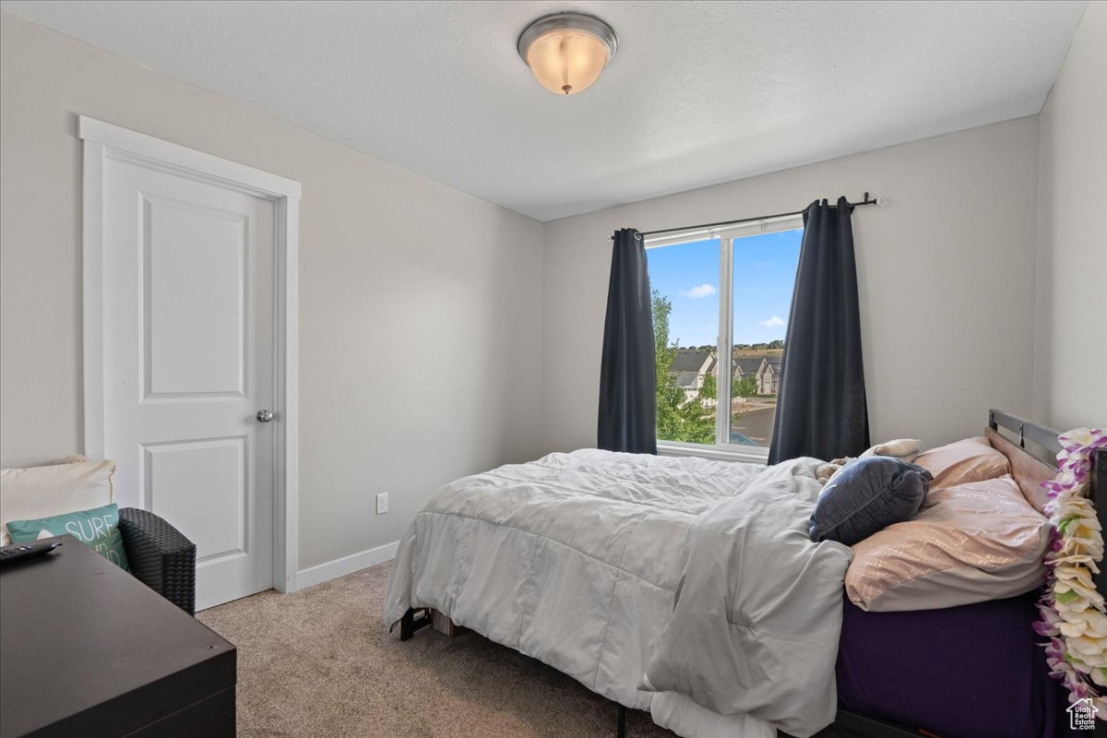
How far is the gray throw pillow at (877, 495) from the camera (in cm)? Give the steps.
Endpoints: (807, 531), (931, 474)
Actual size ≈ 39.8 cm
Apparent size = √((931 − 807)² + (531 − 474)²) = 136 px
Focal length ≈ 510 px
Depth = focal length × actual size / apparent size = 510 × 39.8 / 136 = 149.2 cm
